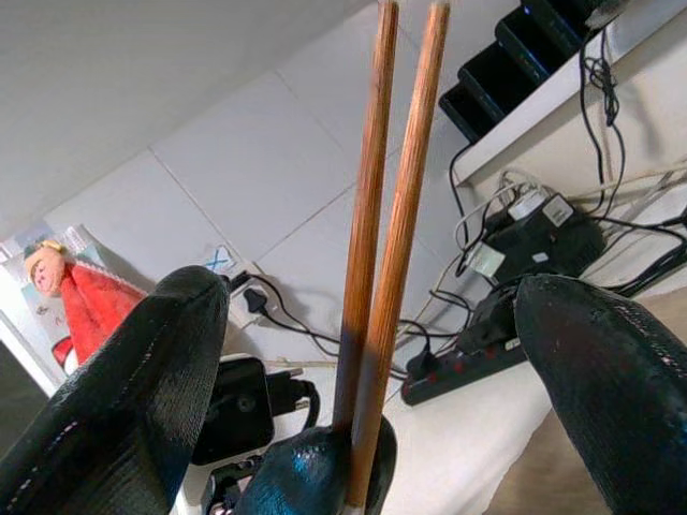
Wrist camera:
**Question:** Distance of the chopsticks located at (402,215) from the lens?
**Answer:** 95 mm.

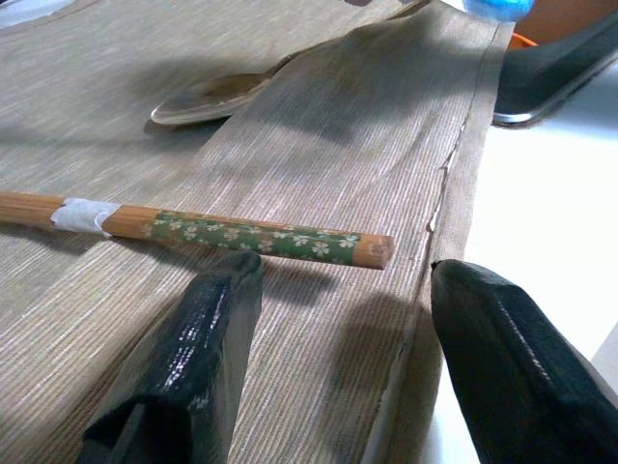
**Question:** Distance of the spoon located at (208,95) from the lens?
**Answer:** 211 mm.

